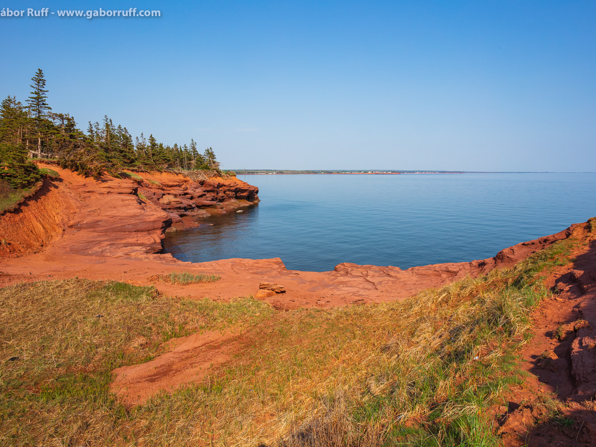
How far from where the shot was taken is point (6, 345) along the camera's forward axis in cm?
963

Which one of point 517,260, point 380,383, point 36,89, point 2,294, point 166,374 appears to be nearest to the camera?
point 380,383

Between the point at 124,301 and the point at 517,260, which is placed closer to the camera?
the point at 124,301

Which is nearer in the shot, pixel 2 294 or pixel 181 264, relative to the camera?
pixel 2 294

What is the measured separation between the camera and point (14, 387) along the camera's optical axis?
7.88m

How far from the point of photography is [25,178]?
90.0 ft

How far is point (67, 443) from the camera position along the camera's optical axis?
606 cm

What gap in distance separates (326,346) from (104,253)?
24780 mm

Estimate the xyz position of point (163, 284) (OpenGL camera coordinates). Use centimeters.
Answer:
(-822, -374, -1808)

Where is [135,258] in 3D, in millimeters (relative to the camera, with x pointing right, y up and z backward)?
(-14298, -3086, -26037)

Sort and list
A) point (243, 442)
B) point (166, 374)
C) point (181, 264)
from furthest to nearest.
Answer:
point (181, 264)
point (166, 374)
point (243, 442)

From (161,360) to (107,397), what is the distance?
6.70 ft

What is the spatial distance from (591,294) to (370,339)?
661 centimetres

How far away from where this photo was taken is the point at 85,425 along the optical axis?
6.64 metres

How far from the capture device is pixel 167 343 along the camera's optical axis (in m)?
11.1

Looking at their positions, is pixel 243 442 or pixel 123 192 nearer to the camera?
pixel 243 442

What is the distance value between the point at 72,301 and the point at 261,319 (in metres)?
8.30

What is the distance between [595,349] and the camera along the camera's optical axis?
5.51 meters

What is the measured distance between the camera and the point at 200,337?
11543mm

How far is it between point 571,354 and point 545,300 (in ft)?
11.9

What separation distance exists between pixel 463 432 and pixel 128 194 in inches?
1604

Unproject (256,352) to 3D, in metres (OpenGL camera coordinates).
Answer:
(-1.43, -4.55, -10.19)

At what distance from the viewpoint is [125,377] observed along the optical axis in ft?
29.0
